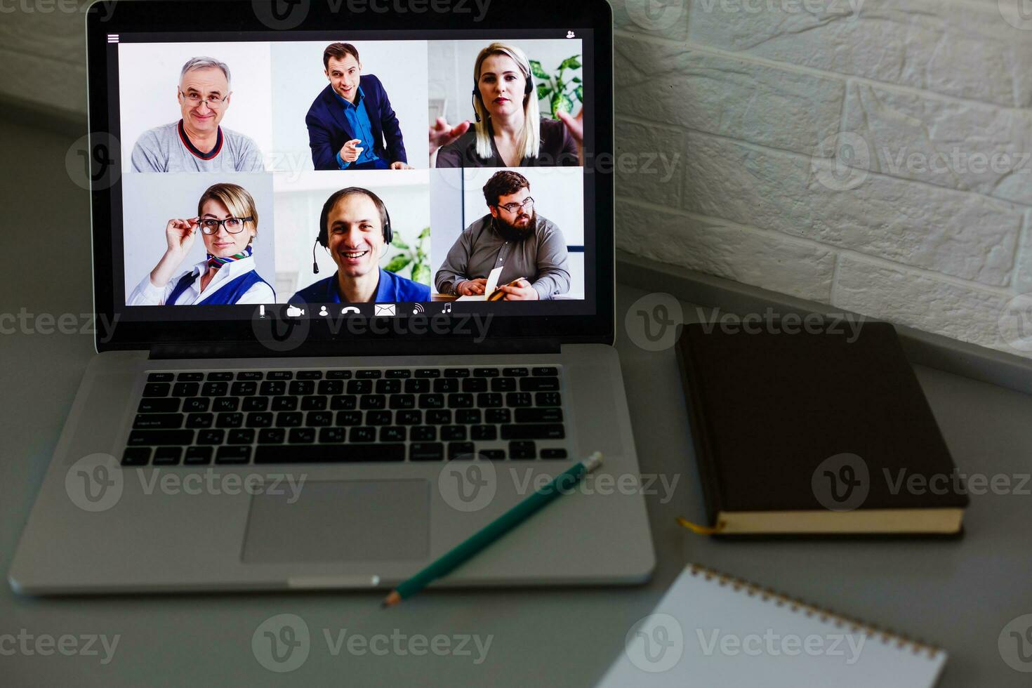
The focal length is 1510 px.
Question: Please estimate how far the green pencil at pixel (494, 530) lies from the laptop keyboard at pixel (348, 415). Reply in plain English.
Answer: Taking depth into account, the green pencil at pixel (494, 530) and the laptop keyboard at pixel (348, 415) are 14.0 centimeters apart.

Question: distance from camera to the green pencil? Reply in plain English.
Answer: The range from the camera to the green pencil is 87.2 centimeters.

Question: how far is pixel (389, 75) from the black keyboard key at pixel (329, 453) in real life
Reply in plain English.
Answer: The distance of the black keyboard key at pixel (329, 453) from pixel (389, 75) is about 26.1 centimeters.

